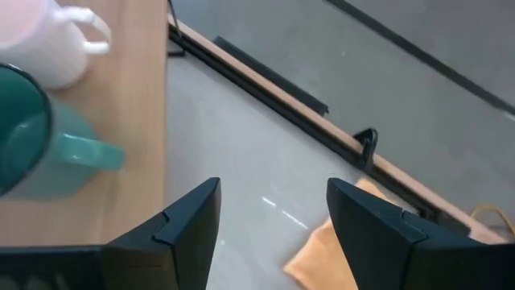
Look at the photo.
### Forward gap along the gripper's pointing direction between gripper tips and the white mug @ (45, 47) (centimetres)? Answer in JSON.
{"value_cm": 15.5}

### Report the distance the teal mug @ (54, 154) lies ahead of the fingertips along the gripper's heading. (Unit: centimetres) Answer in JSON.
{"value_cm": 9.0}

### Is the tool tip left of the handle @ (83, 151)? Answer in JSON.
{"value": false}

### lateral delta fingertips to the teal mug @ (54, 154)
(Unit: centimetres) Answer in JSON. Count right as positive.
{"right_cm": -16.7}

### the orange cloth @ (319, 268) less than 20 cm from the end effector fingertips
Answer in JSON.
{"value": false}

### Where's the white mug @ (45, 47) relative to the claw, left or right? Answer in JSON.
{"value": "left"}

